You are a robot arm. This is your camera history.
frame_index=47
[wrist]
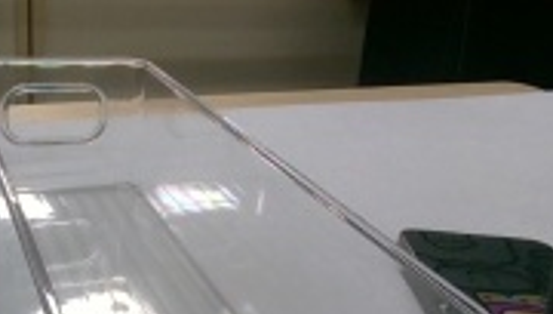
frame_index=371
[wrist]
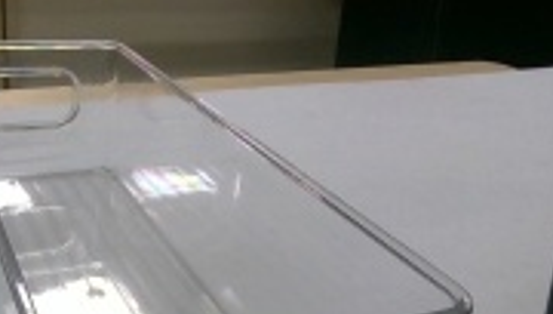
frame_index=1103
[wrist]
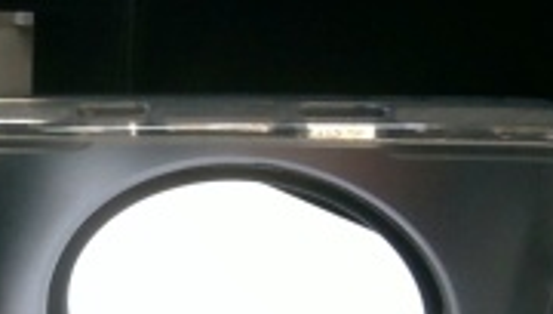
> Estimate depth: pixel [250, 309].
The estimated depth of pixel [250, 309] from the camera is 0.079 meters.
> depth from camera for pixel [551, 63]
The range from the camera to pixel [551, 63] is 1.257 meters.
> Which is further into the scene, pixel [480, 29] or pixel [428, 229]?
As for pixel [480, 29] and pixel [428, 229], the farther away is pixel [480, 29].
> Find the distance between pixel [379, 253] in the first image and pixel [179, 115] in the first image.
As the crow flies, pixel [379, 253] in the first image to pixel [179, 115] in the first image is 0.147 meters.
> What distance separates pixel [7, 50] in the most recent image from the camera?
The distance from the camera to pixel [7, 50] in the most recent image is 1.777 meters.
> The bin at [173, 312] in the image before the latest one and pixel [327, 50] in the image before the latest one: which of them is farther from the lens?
Checking the bin at [173, 312] in the image before the latest one against pixel [327, 50] in the image before the latest one, the farther from the camera turns out to be pixel [327, 50] in the image before the latest one.
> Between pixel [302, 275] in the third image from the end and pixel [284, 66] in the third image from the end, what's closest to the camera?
Looking at pixel [302, 275] in the third image from the end and pixel [284, 66] in the third image from the end, what sits nearer the lens is pixel [302, 275] in the third image from the end.
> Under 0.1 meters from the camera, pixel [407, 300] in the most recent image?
yes
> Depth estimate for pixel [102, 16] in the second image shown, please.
The distance between the lens and pixel [102, 16] in the second image shown is 1.633 meters.
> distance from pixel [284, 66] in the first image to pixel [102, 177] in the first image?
The distance from pixel [284, 66] in the first image to pixel [102, 177] in the first image is 1.640 meters.
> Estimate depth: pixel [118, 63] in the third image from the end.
The estimated depth of pixel [118, 63] in the third image from the end from the camera is 0.344 meters.
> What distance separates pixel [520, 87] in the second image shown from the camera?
In camera coordinates, pixel [520, 87] in the second image shown has a depth of 0.667 meters.
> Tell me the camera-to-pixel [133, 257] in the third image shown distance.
The range from the camera to pixel [133, 257] in the third image shown is 0.075 meters.
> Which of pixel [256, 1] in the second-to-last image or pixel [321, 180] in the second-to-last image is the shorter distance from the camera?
Measured from the camera, the closer of pixel [256, 1] in the second-to-last image and pixel [321, 180] in the second-to-last image is pixel [321, 180] in the second-to-last image.
